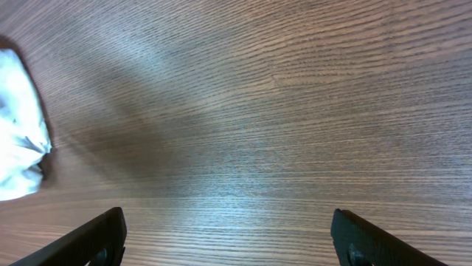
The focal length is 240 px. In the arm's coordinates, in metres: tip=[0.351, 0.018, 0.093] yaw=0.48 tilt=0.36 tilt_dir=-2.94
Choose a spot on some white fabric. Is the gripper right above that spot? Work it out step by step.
White fabric: at (25, 143)
Where the gripper would land: (280, 135)
Offset right in the image ≈ -0.348 m
Offset up in the image ≈ -0.058 m
Image right, in the arm's axes = (cos(yaw), sin(yaw)) = (cos(0.48), sin(0.48)) = (0.887, 0.462)
Image up, in the arm's axes = (-sin(yaw), cos(yaw)) = (-0.462, 0.887)
Move = offset right * image right + offset up * image up = -0.348 * (0.887, 0.462) + (-0.058) * (-0.462, 0.887) = (-0.282, -0.212) m
Goal = tip + move = (0.351, 0.018) + (-0.282, -0.212) = (0.069, -0.194) m
Distance to move = sqrt((-0.282)^2 + (-0.212)^2) = 0.353 m
Lined up (within 0.02 m)? 0.353 >= 0.02, so no
